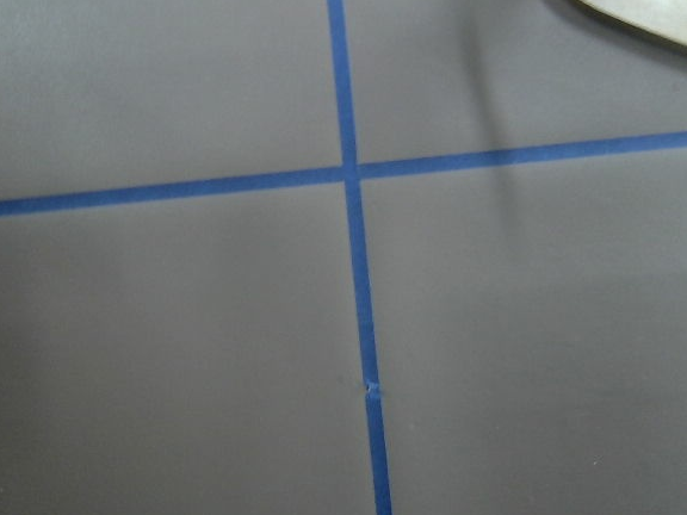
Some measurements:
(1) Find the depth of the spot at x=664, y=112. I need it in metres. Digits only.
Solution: 0.347
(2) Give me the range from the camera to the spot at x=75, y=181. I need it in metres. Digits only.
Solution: 0.342
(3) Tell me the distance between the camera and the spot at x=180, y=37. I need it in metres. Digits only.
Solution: 0.344
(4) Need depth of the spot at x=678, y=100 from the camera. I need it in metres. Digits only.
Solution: 0.348
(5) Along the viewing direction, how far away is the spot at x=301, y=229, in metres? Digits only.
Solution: 0.343
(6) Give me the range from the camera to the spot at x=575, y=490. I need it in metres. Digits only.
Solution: 0.343
